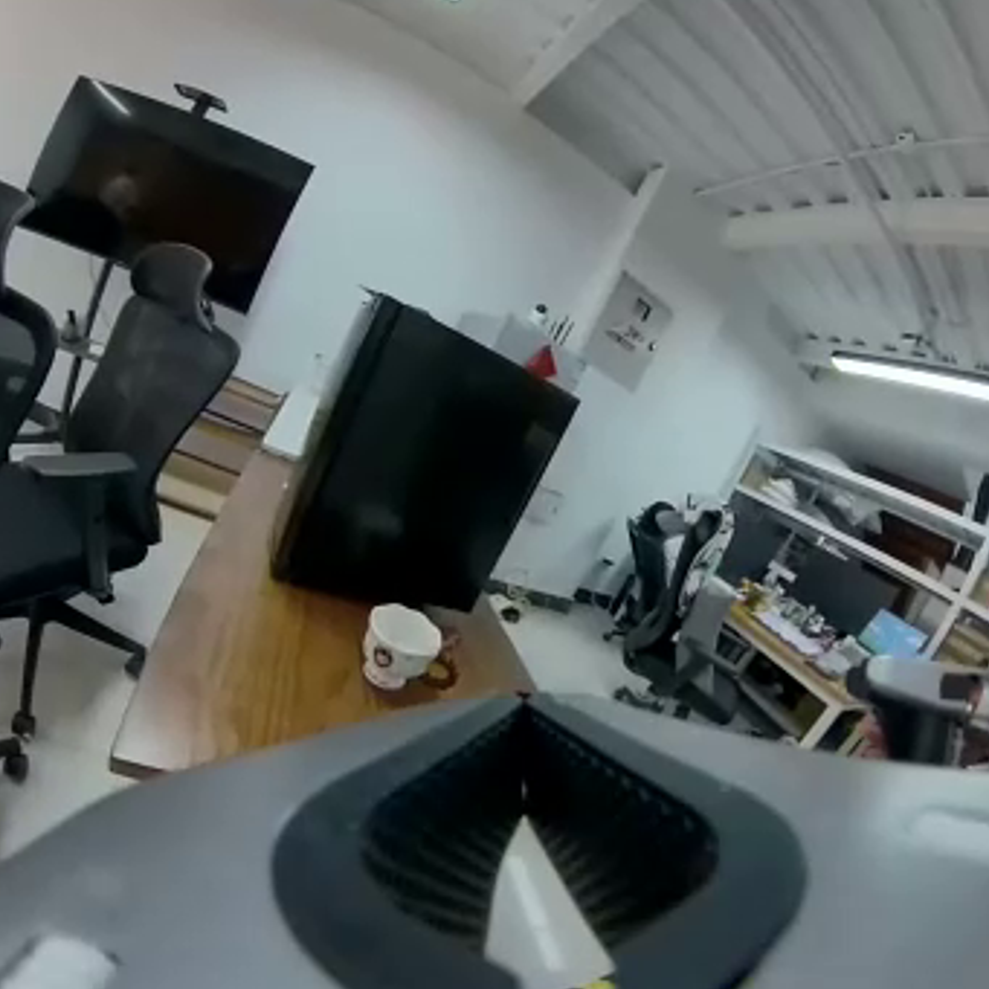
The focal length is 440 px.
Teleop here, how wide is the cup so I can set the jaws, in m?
0.108 m

